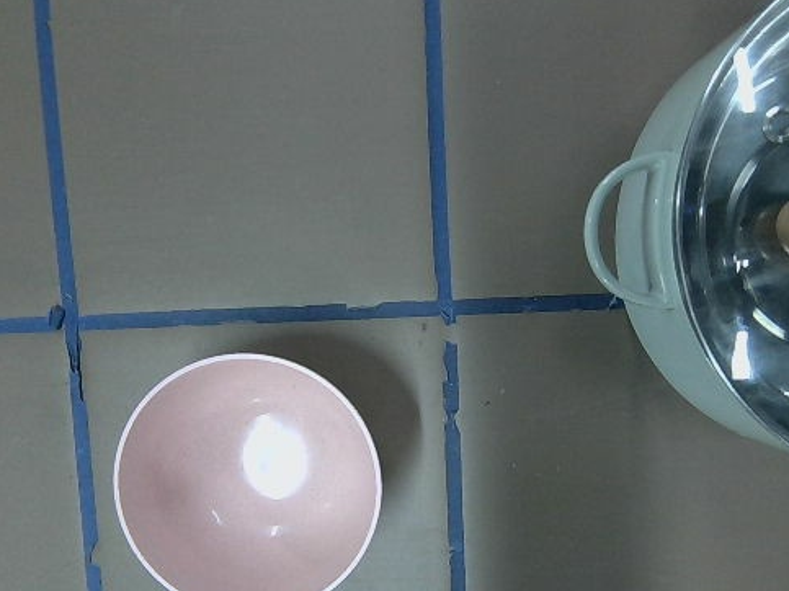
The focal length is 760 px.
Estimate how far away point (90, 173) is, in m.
0.469
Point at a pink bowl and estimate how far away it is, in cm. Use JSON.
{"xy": [249, 474], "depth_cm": 47.8}
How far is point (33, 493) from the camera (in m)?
0.491
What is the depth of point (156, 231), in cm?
47.2
